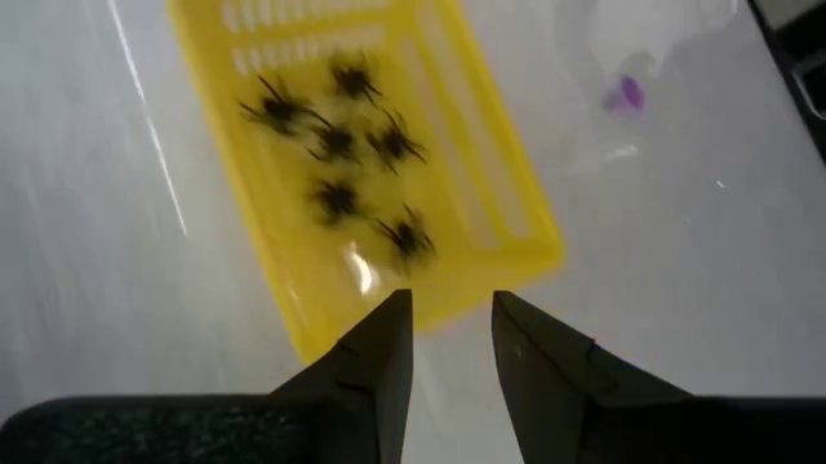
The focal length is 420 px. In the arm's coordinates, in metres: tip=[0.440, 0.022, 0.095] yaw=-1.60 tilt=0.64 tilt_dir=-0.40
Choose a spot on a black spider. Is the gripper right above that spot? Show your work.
Black spider: pixel (391, 143)
Going straight down, the gripper lands at: (385, 323)
Offset right in the image ≈ 0.000 m
Offset up in the image ≈ 0.090 m
Image right, in the arm's axes = (cos(yaw), sin(yaw)) = (cos(-1.60), sin(-1.60)) = (-0.029, -1.000)
Image up, in the arm's axes = (-sin(yaw), cos(yaw)) = (1.000, -0.029)
Move = offset right · image right + offset up · image up = 0.000 · (-0.029, -1.000) + 0.090 · (1.000, -0.029) = (0.090, -0.003) m
New position = tip + move = (0.440, 0.022) + (0.090, -0.003) = (0.530, 0.019) m
Length of the move = √(0.090² + (-0.003)²) = 0.090 m
Lined up (within 0.02 m)? 0.090 ≥ 0.02, so no
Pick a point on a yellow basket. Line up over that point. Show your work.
Yellow basket: pixel (274, 39)
Going straight down, the gripper lands at: (385, 323)
Offset right in the image ≈ -0.059 m
Offset up in the image ≈ 0.125 m
Image right, in the arm's axes = (cos(yaw), sin(yaw)) = (cos(-1.60), sin(-1.60)) = (-0.029, -1.000)
Image up, in the arm's axes = (-sin(yaw), cos(yaw)) = (1.000, -0.029)
Move = offset right · image right + offset up · image up = -0.059 · (-0.029, -1.000) + 0.125 · (1.000, -0.029) = (0.127, 0.055) m
New position = tip + move = (0.440, 0.022) + (0.127, 0.055) = (0.567, 0.077) m
Length of the move = √(0.127² + 0.055²) = 0.138 m
Lined up before moving (within 0.02 m)? 0.138 ≥ 0.02, so no
